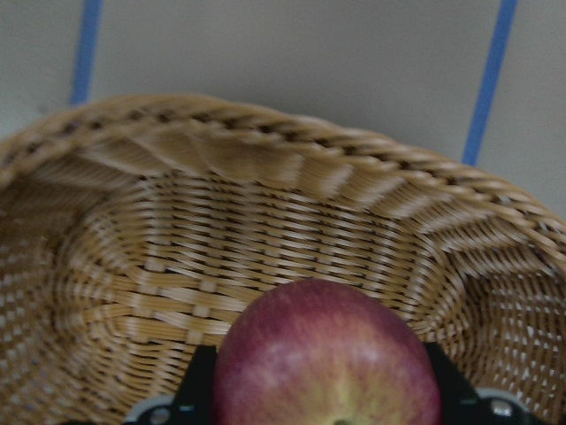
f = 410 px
(1) Where along the depth axis is point (96, 336), counting from the camera? Roughly is fine.
Solution: The depth is 24 cm.
(2) I'd like the distance from the camera to point (366, 299). Roughly is fine.
Solution: 14 cm, roughly.
(3) For point (66, 70) and point (344, 355), whose distance to the camera is larger?
Solution: It's point (66, 70).
(4) What's the depth of point (471, 101) in this frame? Roughly is fine.
Solution: It's 25 cm away.
(5) depth of point (100, 166)
Roughly is fine.
Solution: Roughly 20 cm from the viewpoint.
(6) So how far away from us is point (54, 227) in this picture? Roughly is fine.
Solution: Roughly 22 cm.
(7) Report the point-to-point distance between point (366, 299) and point (54, 227). Roughly is fine.
Solution: About 18 cm apart.
